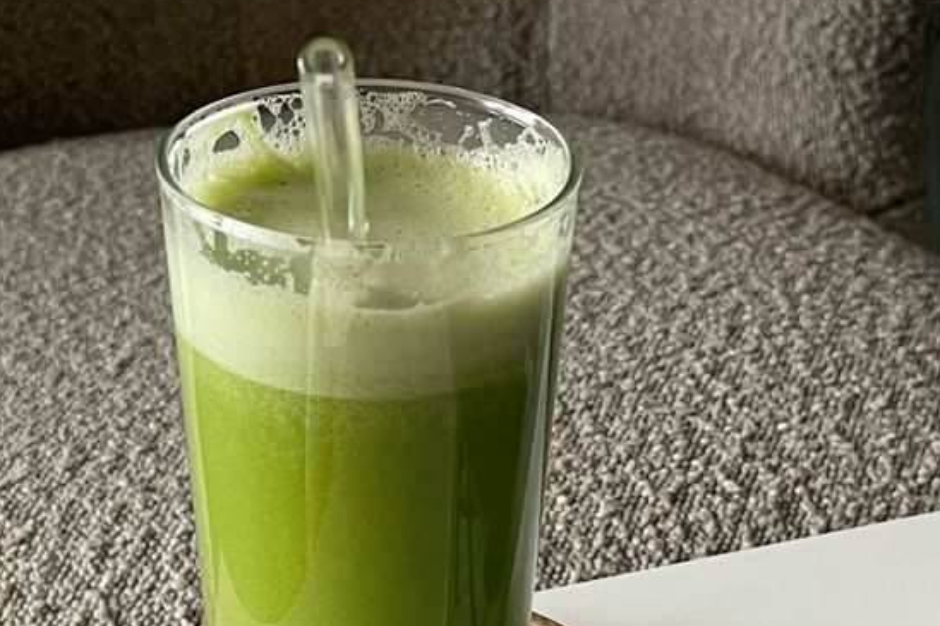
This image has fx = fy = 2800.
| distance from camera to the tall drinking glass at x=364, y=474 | 0.521 m |
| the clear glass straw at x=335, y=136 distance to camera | 0.497 m |
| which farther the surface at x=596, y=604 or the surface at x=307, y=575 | the surface at x=596, y=604 |
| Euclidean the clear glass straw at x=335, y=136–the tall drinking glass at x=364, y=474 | 0.065 m |
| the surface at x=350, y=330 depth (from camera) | 0.505 m |
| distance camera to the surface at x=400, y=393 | 0.512 m |
